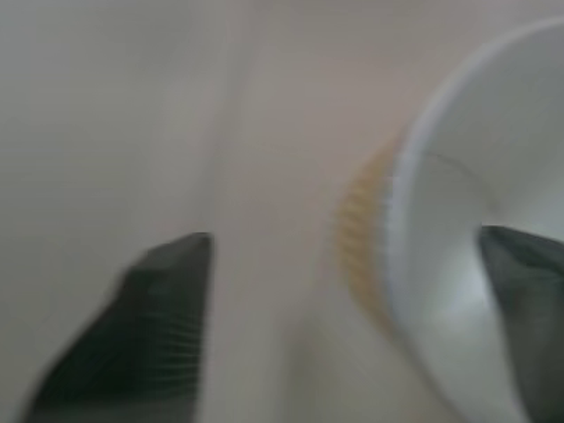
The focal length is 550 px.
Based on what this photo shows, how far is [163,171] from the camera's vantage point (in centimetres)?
16.4

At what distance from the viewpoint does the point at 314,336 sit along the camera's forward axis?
0.543 ft

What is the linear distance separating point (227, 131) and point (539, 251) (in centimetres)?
10.7

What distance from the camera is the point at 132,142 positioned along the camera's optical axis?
0.163 metres

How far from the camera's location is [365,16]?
177 mm

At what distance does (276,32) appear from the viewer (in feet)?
0.562

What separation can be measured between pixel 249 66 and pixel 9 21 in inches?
2.79

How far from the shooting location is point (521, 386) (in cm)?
8.0

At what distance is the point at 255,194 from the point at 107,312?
3.84 inches

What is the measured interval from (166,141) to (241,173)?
0.080 ft

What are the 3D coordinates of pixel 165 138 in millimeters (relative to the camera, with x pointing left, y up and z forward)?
(35, 22, 165)

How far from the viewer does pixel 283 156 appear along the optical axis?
0.171 meters

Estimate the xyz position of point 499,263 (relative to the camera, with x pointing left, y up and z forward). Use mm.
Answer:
(-35, -8, 88)

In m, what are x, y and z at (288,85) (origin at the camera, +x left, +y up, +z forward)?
(-0.002, 0.040, 0.172)

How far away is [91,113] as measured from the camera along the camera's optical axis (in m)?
0.162

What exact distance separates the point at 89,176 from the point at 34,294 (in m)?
0.037

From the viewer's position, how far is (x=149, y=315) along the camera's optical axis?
0.235 feet

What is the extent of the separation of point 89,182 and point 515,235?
0.391 ft
